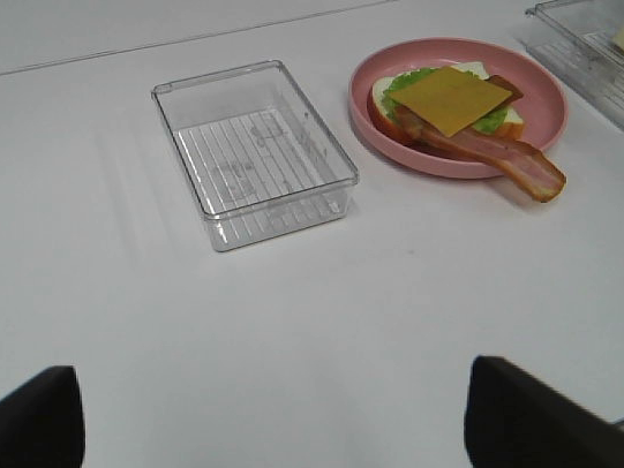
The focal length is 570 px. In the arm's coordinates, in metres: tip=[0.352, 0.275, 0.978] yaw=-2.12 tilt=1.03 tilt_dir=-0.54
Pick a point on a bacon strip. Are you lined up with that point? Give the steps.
Bacon strip: pixel (516, 158)
Spot straight below the gripper: below the image
Offset right in the image ≈ 0.214 m
Offset up in the image ≈ 0.319 m
Image right, in the arm's axes = (cos(yaw), sin(yaw)) = (cos(-2.12), sin(-2.12)) = (-0.522, -0.853)
Image up, in the arm's axes = (-sin(yaw), cos(yaw)) = (0.853, -0.522)
Move = offset right × image right + offset up × image up = 0.214 × (-0.522, -0.853) + 0.319 × (0.853, -0.522) = (0.160, -0.349) m
Goal = tip + move = (0.352, 0.275) + (0.160, -0.349) = (0.512, -0.074) m
Length of the move = √(0.160² + (-0.349)²) = 0.384 m
Lined up (within 0.02 m)? 0.384 ≥ 0.02, so no
